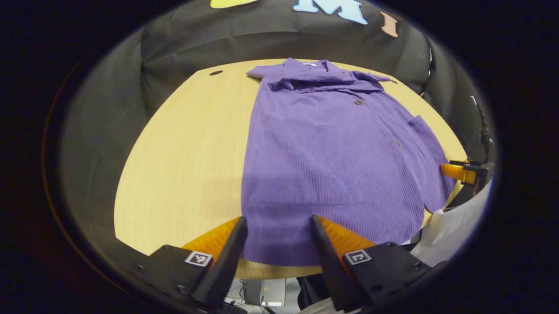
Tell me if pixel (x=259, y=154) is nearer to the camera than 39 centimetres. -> yes
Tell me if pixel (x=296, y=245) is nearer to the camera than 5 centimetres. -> no
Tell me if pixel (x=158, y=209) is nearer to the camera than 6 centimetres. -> no
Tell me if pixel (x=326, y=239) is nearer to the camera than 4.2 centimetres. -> no
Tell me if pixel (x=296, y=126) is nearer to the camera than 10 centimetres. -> no
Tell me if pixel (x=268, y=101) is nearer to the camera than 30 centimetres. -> yes
